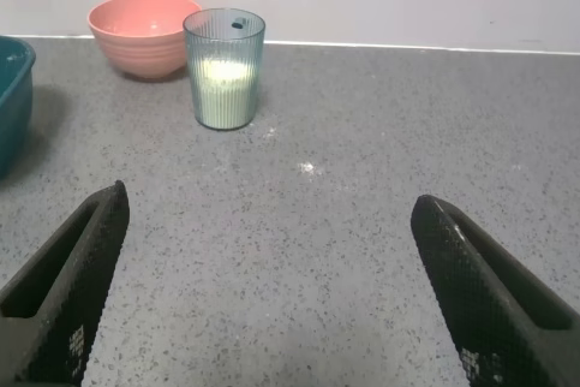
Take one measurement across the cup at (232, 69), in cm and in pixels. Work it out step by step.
Real size: about 7.4 cm
Edges: (187, 69), (258, 69)
Size in the image = 258 - 187 = 71 px
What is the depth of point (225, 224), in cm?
35.4
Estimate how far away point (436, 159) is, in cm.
42.6
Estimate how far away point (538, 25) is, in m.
0.590
